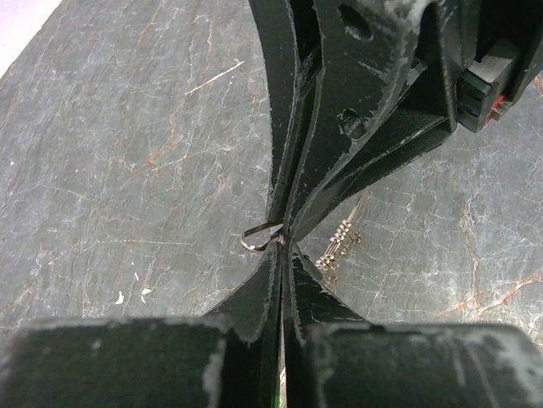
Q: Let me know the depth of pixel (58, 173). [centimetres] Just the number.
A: 39.5
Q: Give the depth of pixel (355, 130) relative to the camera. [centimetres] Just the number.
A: 9.5
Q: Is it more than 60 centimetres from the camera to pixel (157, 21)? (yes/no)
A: no
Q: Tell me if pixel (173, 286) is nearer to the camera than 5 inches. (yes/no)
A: no
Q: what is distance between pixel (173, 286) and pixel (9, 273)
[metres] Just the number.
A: 0.182
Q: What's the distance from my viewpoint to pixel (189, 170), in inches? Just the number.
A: 13.6
